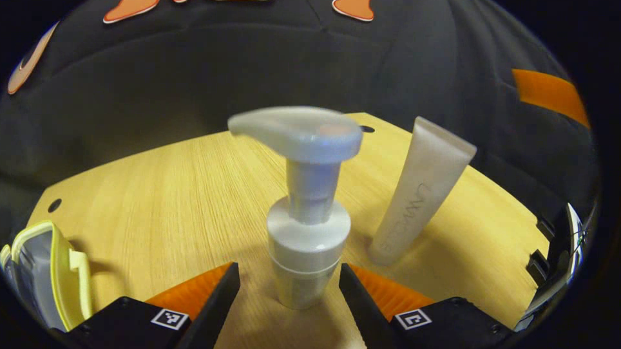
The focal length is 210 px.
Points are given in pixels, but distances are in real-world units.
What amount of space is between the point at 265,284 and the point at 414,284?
0.17 m

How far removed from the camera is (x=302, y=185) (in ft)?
0.27

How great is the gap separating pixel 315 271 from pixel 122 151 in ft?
1.78

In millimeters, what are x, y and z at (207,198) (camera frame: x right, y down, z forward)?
(-157, 40, 287)

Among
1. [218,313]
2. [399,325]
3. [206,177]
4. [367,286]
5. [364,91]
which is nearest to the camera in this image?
[399,325]

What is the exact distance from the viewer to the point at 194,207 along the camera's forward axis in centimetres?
26.6

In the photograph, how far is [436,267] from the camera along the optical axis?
20.5cm

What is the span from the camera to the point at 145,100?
0.31 m

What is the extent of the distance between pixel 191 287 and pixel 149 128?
455 mm

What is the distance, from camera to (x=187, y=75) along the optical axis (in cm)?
34.2

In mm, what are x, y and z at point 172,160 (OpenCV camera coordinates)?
(-294, -40, 373)

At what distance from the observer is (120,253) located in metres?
0.17

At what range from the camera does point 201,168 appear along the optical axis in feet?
1.16

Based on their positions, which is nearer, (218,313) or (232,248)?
(218,313)

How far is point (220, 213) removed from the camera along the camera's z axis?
261 mm

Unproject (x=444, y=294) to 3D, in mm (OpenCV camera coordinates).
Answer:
(170, 159, 169)

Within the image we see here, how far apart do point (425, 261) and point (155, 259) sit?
0.34m

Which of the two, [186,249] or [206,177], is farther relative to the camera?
[206,177]

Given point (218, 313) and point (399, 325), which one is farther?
point (218, 313)

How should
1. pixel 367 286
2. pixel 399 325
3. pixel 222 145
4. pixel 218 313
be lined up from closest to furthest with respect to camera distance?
pixel 399 325 → pixel 218 313 → pixel 367 286 → pixel 222 145

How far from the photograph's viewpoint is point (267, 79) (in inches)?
17.91

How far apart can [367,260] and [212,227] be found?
199 millimetres

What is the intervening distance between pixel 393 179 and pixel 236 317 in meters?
0.34
